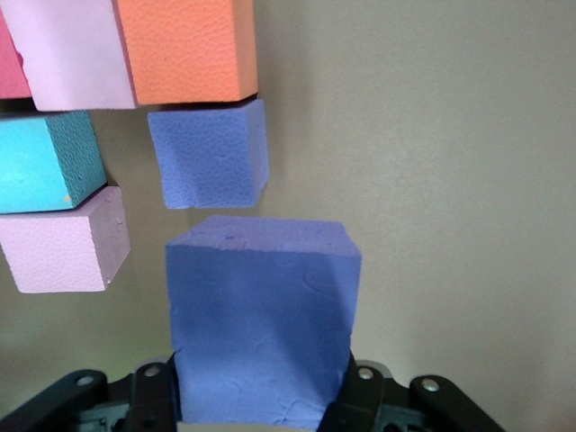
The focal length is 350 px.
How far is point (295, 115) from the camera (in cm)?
24.8
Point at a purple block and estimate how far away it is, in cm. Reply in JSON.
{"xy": [263, 290], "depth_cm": 10.5}
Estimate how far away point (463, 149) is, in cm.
24.9
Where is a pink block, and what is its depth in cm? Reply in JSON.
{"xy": [75, 249], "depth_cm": 23.6}
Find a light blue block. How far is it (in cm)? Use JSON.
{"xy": [50, 162], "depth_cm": 21.6}
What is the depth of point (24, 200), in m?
0.226
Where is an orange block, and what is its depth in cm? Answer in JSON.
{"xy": [191, 47], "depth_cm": 17.9}
